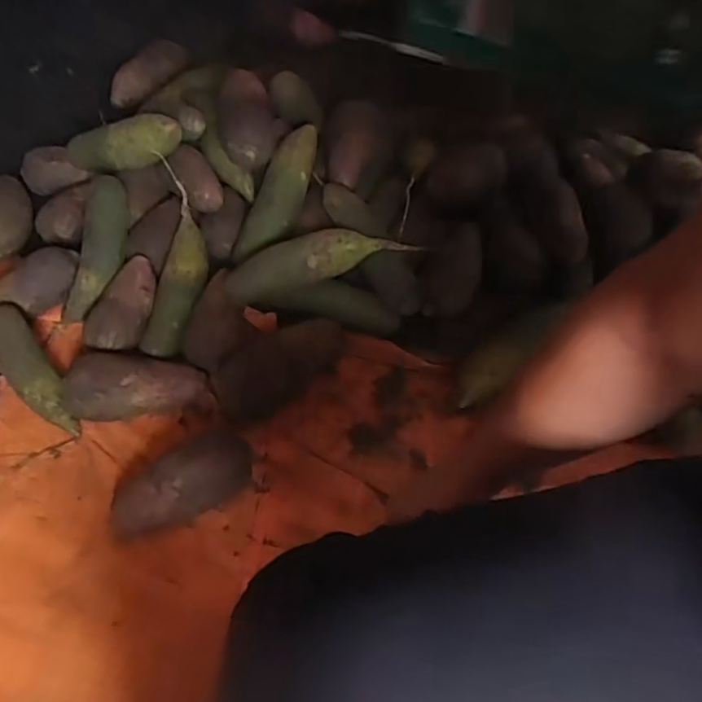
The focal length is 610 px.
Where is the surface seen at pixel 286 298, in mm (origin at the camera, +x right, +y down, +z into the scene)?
(-81, -65, 766)

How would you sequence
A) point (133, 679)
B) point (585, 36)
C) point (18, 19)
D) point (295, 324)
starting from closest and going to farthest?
point (585, 36), point (133, 679), point (295, 324), point (18, 19)

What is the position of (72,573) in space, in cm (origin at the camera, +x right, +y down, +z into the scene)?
(-29.4, 23.5, 64.8)

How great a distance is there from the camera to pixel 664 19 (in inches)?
14.02

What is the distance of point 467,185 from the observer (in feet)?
2.69

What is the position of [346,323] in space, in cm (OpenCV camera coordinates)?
(-0.6, -3.5, 78.0)

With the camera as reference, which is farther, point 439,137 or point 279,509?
point 439,137

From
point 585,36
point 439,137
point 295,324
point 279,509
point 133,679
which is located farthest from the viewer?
point 439,137

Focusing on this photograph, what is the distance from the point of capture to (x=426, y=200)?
825 millimetres

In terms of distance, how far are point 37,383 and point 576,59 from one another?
0.64 meters

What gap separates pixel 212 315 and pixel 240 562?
291 mm

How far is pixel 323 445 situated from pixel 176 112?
47.6 cm

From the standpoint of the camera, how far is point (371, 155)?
32.56 inches

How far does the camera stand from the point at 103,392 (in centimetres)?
69.1

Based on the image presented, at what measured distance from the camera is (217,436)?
653 millimetres

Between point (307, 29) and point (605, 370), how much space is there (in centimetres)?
96.8

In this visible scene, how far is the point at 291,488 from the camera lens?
0.70m

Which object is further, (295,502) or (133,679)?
(295,502)

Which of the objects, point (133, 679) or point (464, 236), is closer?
point (133, 679)

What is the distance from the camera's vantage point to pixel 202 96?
2.891 feet

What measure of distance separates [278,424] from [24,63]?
79.3 cm

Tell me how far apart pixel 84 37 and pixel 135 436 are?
738 mm

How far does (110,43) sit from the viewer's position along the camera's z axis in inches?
41.87
